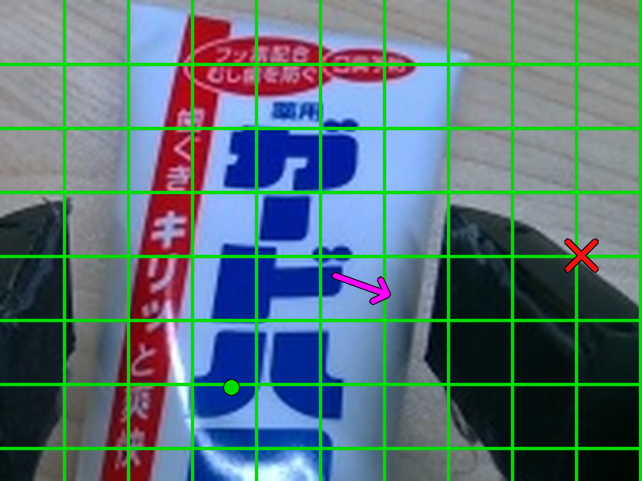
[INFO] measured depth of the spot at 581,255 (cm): 14.2
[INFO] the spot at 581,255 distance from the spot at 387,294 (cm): 5.5
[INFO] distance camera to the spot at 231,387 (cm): 9.1
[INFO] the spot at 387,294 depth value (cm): 10.3
